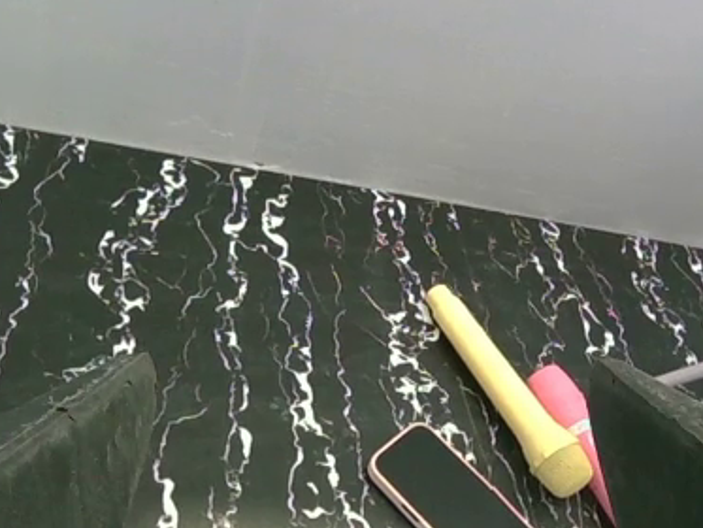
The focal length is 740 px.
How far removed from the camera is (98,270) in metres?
0.655

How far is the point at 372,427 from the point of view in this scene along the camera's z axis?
0.624m

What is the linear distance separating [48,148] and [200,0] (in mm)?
213

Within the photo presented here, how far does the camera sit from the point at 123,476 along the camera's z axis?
134 millimetres

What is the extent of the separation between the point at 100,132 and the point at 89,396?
0.705 meters

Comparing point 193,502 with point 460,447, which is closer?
point 193,502

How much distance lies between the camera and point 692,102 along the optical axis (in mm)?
820

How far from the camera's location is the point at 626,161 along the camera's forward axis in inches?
34.37

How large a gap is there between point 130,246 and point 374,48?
0.995ft

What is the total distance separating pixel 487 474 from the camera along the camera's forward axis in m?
0.626

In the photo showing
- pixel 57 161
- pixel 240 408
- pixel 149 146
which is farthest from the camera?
pixel 149 146

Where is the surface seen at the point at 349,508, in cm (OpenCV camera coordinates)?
(-0.1, 18.9, 56.6)

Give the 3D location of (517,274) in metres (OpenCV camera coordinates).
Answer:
(0.187, 0.012, 0.824)

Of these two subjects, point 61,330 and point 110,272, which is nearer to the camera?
point 61,330

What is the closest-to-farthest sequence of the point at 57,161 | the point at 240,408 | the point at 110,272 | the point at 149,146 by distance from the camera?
the point at 240,408
the point at 110,272
the point at 57,161
the point at 149,146

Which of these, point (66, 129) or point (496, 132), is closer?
point (66, 129)

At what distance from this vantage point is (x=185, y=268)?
0.686 metres

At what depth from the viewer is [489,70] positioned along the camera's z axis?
2.517 ft

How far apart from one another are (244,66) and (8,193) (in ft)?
0.822

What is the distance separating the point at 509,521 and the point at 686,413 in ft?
1.695

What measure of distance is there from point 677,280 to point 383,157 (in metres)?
0.408

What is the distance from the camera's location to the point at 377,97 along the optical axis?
0.777m

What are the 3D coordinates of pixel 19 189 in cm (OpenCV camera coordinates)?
(-30.7, -6.9, 69.5)
